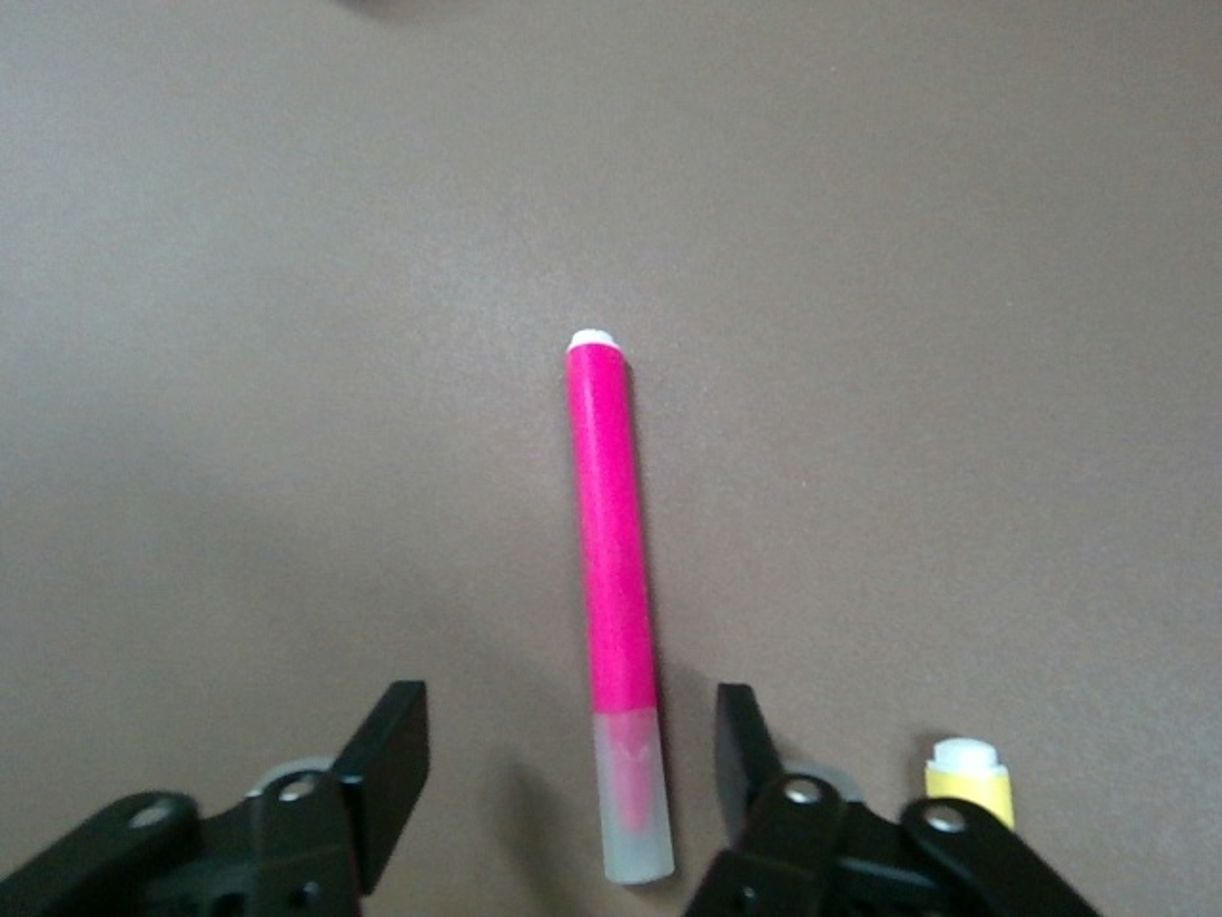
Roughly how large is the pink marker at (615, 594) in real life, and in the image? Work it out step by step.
Physical size ≈ 13.1 cm
Opposite edges: (594, 332), (640, 882)
Apparent size = sqrt((640 - 594)^2 + (882 - 332)^2) = 552 px
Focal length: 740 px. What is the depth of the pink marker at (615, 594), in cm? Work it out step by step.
Depth = focal length * physical size / apparent size = 740 * 13.1 / 552 = 17.6 cm
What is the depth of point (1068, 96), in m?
0.195
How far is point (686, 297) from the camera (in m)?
0.207
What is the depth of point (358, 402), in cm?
22.4
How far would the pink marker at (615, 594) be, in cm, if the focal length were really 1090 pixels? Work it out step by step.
Depth = focal length * physical size / apparent size = 1090 * 13.1 / 552 = 25.9 cm
